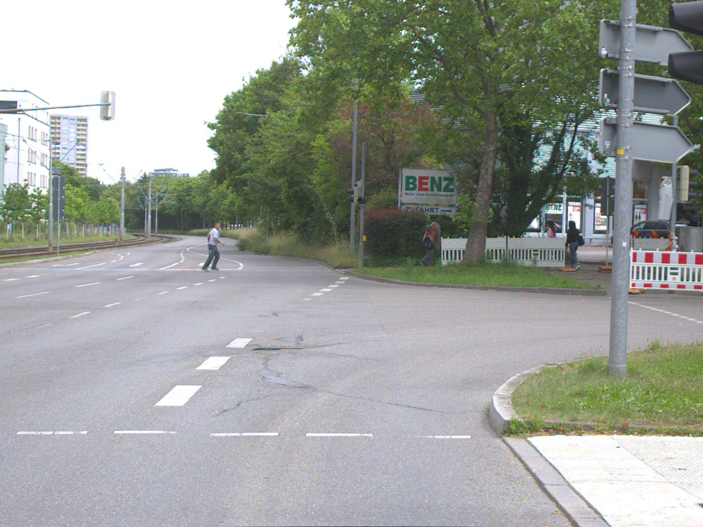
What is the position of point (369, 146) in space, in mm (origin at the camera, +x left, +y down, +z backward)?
(-675, -4465, -57636)

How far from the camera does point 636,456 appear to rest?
33.3 ft

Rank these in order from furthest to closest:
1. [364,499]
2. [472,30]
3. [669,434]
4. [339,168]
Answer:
[339,168]
[472,30]
[669,434]
[364,499]

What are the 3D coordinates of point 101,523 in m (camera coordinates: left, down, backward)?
(1.31, 1.35, -7.89)

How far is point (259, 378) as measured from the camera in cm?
1499

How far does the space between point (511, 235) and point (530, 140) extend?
3520mm

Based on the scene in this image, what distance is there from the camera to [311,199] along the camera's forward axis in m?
74.4

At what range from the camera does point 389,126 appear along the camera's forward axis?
190ft

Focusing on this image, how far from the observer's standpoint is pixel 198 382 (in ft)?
48.0

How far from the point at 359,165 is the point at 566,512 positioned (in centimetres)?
5080

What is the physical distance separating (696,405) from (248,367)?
17.9 ft

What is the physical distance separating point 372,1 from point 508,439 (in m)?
31.8

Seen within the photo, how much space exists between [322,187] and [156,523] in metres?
58.0

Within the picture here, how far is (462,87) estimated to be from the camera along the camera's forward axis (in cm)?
5012

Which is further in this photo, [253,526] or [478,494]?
[478,494]

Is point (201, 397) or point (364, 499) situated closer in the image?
point (364, 499)

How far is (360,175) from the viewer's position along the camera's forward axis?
59.6 metres

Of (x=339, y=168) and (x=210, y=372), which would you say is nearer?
(x=210, y=372)

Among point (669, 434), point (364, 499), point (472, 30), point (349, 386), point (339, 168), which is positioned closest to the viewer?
point (364, 499)

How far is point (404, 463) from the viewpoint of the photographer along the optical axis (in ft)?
33.0

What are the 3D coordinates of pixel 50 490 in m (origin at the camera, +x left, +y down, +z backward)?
(1.75, 1.31, -8.78)

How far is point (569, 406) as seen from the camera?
38.7 ft

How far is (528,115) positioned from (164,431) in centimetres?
4045
